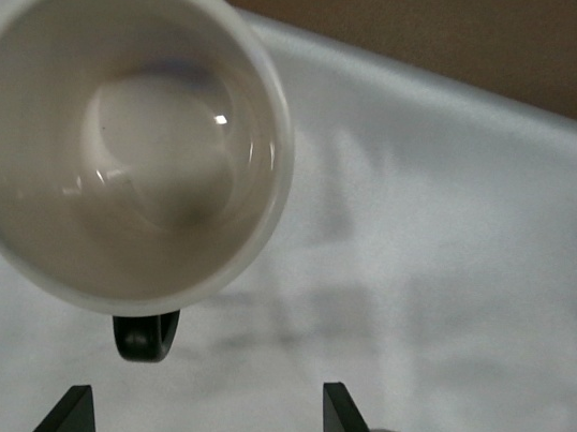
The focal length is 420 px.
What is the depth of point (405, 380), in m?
0.222
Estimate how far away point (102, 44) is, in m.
0.153
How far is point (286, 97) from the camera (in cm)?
18.3
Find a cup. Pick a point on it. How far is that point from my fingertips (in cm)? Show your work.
Where the fingertips would meet: at (209, 391), depth ≈ 16.4 cm
Cup: at (122, 134), depth ≈ 19.7 cm
Ahead = object depth - fingertip depth = 19.7 - 16.4 = 3.3 cm
Right of the fingertips ≈ -4.3 cm
Down from the fingertips ≈ -11.0 cm
Total distance = sqrt(ahead^2 + right^2 + down^2) = sqrt(3.3^2 + (-4.3)^2 + (-11.0)^2) = 12.3 cm
